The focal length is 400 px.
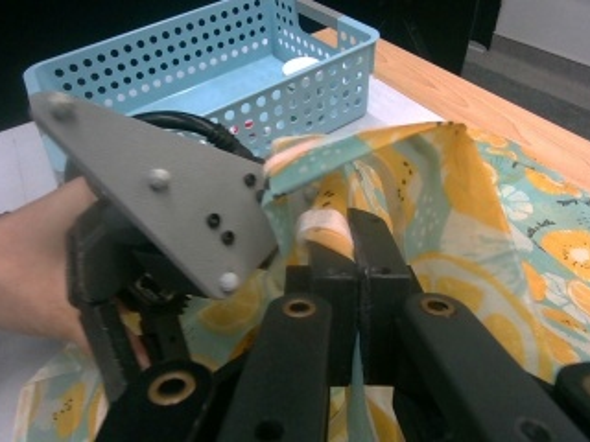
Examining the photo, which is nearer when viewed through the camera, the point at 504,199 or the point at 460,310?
the point at 460,310

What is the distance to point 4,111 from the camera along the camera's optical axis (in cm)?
65.3

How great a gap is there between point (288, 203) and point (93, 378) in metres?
0.213

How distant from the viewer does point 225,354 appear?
0.259 meters

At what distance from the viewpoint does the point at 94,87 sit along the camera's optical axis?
17.52 inches

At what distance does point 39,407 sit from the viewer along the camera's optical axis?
249mm

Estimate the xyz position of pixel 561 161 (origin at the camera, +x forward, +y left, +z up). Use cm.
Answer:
(36.5, -24.9, 5.6)

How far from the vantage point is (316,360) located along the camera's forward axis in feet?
0.196

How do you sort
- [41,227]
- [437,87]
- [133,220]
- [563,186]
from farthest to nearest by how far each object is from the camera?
[437,87] → [563,186] → [41,227] → [133,220]

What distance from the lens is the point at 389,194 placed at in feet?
0.520

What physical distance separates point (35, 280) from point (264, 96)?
8.53 inches

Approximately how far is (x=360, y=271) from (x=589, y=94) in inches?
69.21

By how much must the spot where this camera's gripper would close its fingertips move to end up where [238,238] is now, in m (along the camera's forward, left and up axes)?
(0.026, 0.031, 0.000)

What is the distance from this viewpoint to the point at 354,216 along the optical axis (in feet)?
0.368

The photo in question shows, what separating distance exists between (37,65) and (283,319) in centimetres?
45.7

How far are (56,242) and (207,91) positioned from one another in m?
0.347

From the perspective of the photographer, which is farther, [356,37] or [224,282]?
[356,37]

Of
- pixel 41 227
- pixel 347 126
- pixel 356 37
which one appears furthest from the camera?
pixel 347 126

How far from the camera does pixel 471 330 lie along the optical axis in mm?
65

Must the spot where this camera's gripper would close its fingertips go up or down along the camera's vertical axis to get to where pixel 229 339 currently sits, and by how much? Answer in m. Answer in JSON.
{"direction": "down", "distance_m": 0.072}

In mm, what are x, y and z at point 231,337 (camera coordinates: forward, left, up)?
(266, 42, -77)

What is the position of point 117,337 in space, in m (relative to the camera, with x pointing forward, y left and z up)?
(0.151, 0.066, -0.044)

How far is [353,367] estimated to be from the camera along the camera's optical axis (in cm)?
8.2

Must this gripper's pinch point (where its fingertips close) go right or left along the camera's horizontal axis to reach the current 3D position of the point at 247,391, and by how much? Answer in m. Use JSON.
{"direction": "left", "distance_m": 0.019}

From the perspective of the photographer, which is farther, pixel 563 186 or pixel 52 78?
pixel 52 78

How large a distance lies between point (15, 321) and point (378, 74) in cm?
46.0

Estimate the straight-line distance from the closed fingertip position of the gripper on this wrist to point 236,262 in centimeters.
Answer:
4.1
